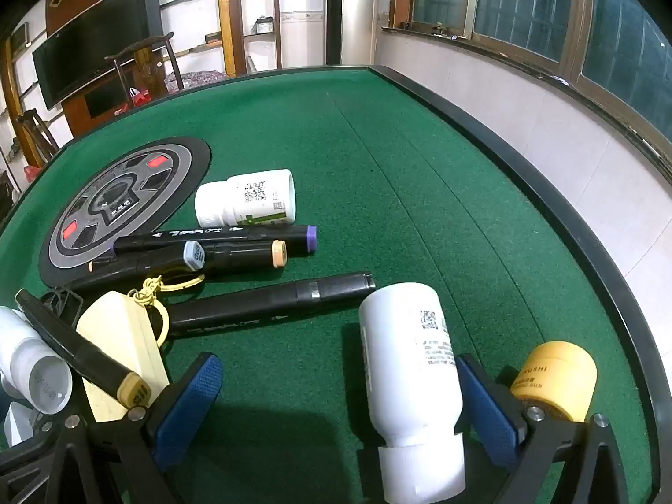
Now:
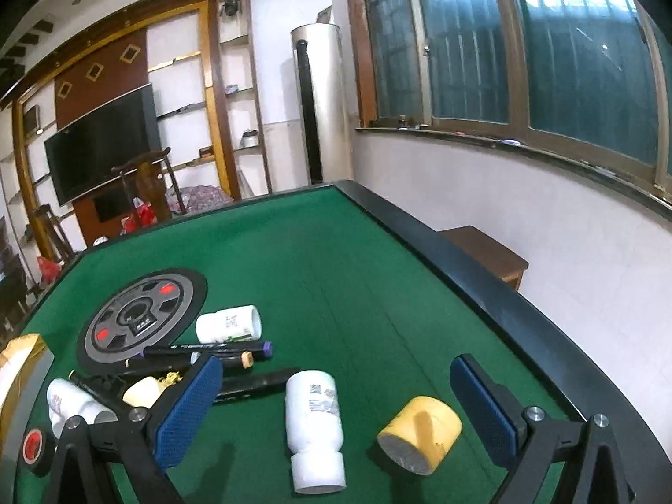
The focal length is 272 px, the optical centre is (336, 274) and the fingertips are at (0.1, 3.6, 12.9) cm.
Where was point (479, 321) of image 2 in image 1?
[565, 249]
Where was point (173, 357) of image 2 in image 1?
[155, 250]
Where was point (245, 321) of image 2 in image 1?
[278, 191]
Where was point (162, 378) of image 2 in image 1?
[135, 289]
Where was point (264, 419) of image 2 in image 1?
[312, 360]
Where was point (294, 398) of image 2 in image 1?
[384, 334]
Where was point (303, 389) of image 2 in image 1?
[403, 318]
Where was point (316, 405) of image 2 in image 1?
[435, 351]
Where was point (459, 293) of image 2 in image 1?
[542, 209]
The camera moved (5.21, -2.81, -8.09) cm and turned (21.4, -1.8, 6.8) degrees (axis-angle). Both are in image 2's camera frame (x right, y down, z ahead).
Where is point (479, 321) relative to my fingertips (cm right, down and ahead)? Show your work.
Match in image 1: (565, 249)
Lens distortion: too large to triangulate
Depth by eye ≈ 23.6 cm
Right of the camera ≈ 13.9 cm
Down from the camera ≈ 4.5 cm
Offset = (right, down, depth) - fingertips = (13.9, 4.5, 23.6) - (0.1, 3.6, 12.9) = (13.8, 0.9, 10.7) cm
Between the fingers? no
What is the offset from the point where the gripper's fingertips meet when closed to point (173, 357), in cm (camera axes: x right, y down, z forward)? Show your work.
Match in image 1: (155, 250)
Lens distortion: too large to triangulate
Depth by eye ≈ 19.9 cm
Right of the camera ≈ -14.3 cm
Down from the camera ≈ 7.2 cm
Offset = (right, down, depth) - fingertips = (-14.3, 7.2, 19.9) - (0.1, 3.6, 12.9) = (-14.4, 3.6, 7.0) cm
Between the fingers? no
